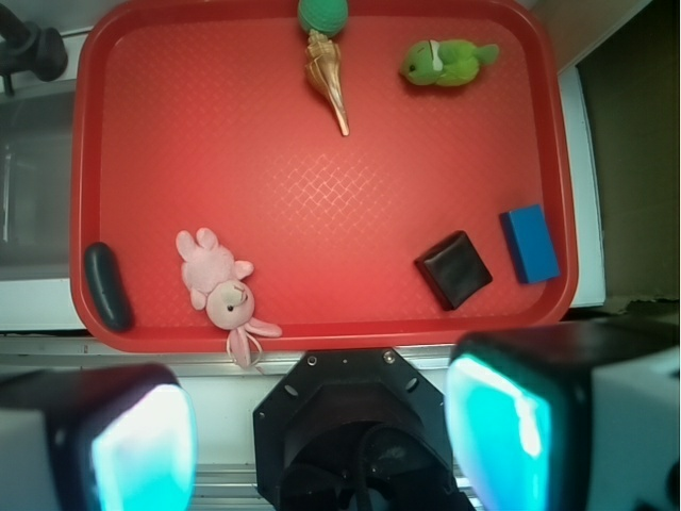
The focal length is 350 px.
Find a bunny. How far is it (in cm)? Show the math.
Pixel: (230, 306)
Edge pixels: (215, 290), (261, 349)
Apparent span = √((261 - 215)² + (349 - 290)²) = 75 px
Physical span ≈ 5.6 cm
Distance = focal length · physical span / apparent span = 350 · 5.6 / 75 = 26.1 cm
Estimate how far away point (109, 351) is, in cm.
27.1
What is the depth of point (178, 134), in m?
0.284
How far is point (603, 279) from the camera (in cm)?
29.6
